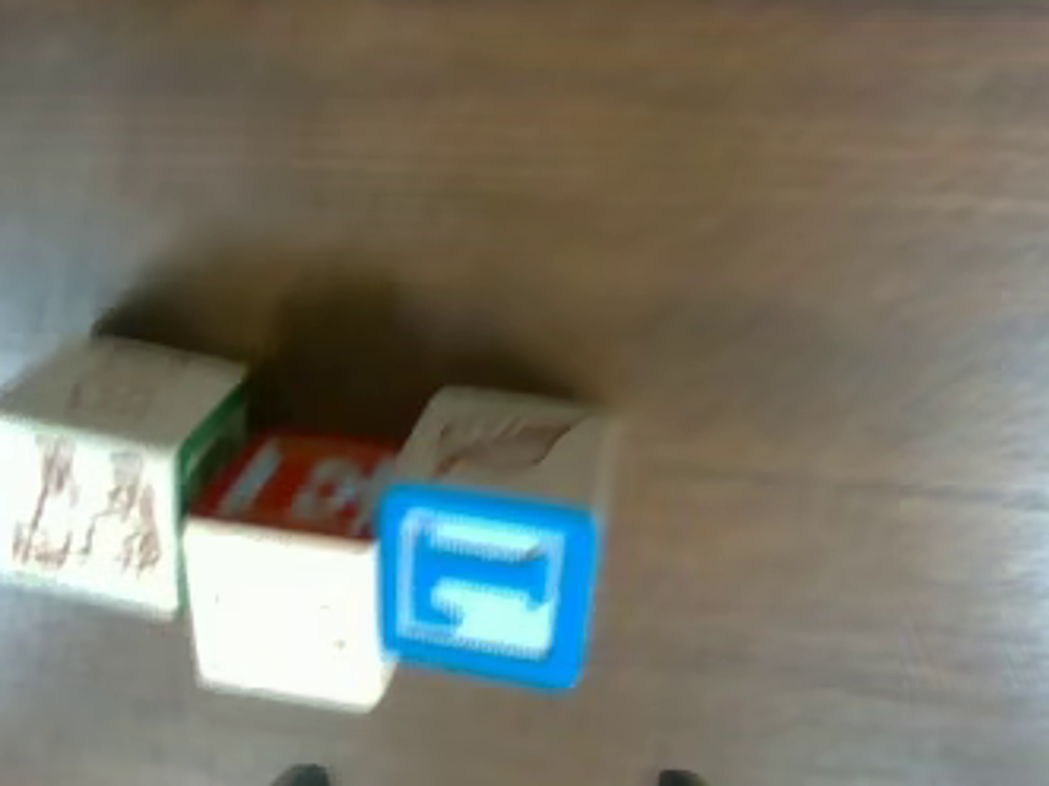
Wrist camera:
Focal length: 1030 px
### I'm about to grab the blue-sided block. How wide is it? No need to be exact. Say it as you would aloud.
Three centimetres.

